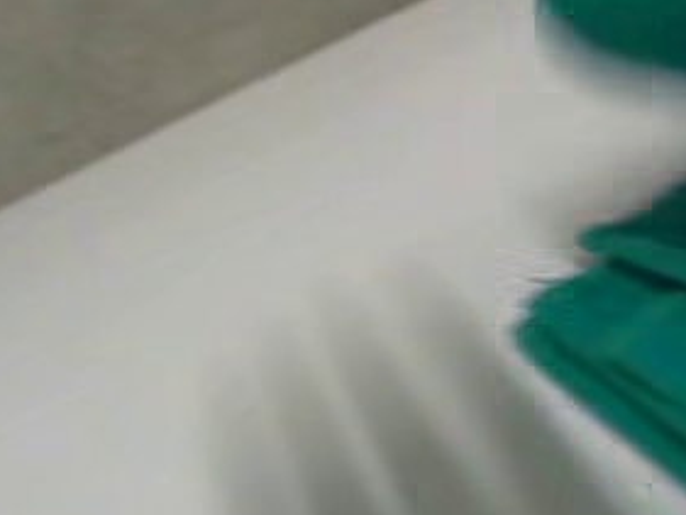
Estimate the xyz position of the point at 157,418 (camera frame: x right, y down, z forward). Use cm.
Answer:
(-6.6, 5.7, 35.9)

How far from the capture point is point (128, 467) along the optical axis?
0.341m

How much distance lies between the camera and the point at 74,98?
681mm

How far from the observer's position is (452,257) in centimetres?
36.4

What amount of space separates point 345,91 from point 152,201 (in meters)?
0.136

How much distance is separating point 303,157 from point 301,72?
0.170m

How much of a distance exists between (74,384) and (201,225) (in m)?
0.123

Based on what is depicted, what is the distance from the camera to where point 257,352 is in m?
0.369

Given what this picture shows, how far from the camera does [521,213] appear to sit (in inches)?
14.42

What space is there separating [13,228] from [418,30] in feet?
0.976

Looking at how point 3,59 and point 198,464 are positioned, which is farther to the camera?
point 3,59

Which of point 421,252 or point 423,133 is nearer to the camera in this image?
point 421,252

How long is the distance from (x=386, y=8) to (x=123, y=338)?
0.374 metres

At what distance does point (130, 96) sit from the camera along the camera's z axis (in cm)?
68.9

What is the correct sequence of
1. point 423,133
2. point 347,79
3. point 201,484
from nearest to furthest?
point 201,484
point 423,133
point 347,79

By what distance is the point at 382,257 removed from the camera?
15.41 inches

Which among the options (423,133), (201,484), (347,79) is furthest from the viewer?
(347,79)

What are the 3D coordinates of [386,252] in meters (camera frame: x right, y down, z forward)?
(0.018, -0.003, 0.394)

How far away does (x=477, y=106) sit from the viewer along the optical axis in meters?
0.484

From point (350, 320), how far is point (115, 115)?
1.288 feet

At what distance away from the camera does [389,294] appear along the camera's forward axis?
1.188 feet

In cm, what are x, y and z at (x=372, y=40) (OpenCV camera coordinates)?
(2.1, -15.5, 67.0)
